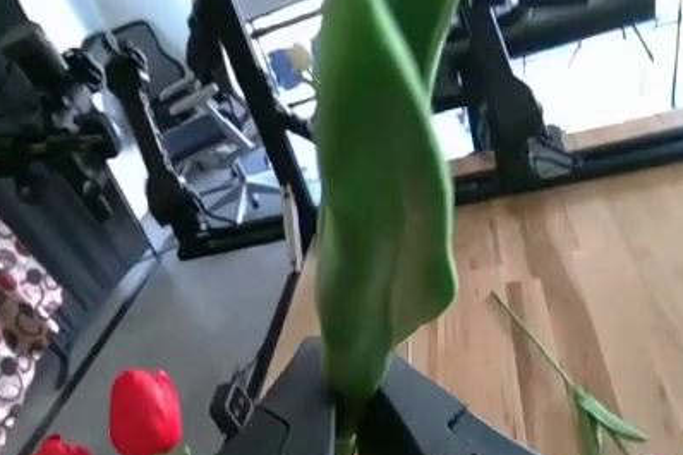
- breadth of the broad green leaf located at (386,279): 1.7 centimetres
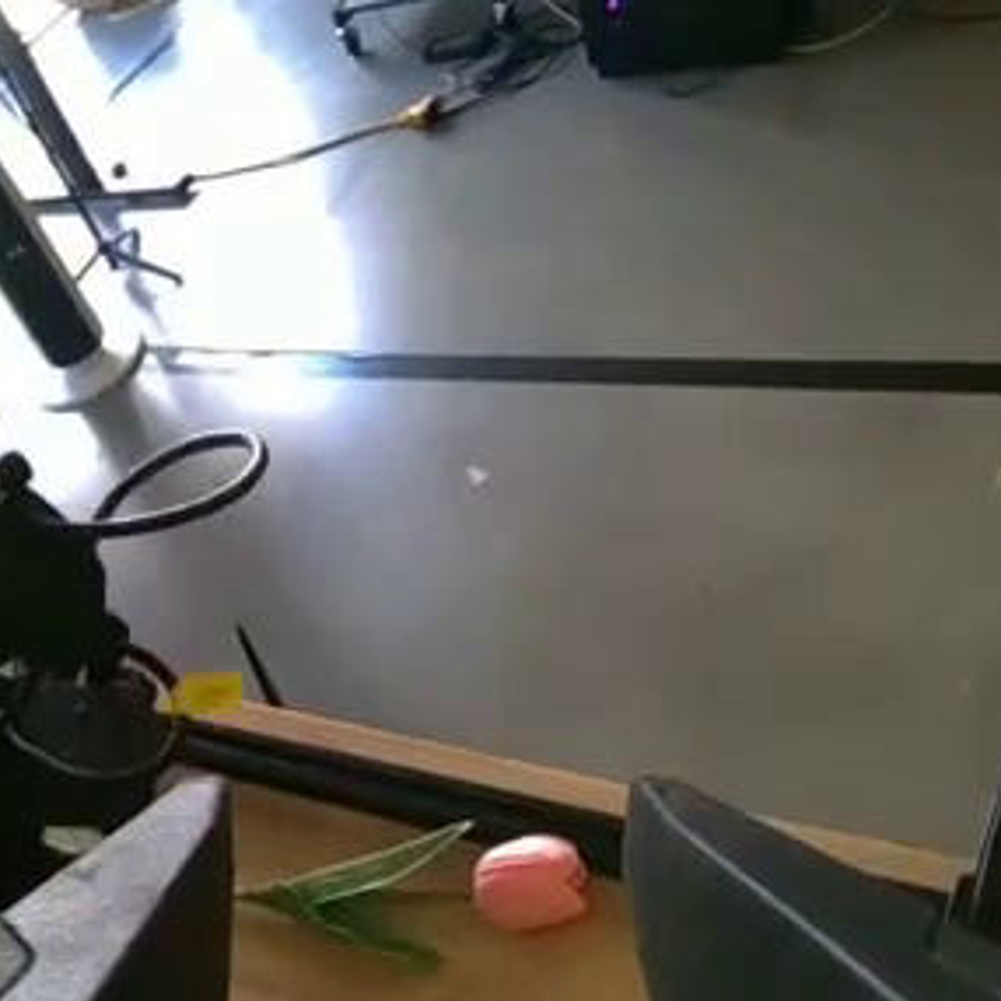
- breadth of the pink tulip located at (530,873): 4.4 centimetres
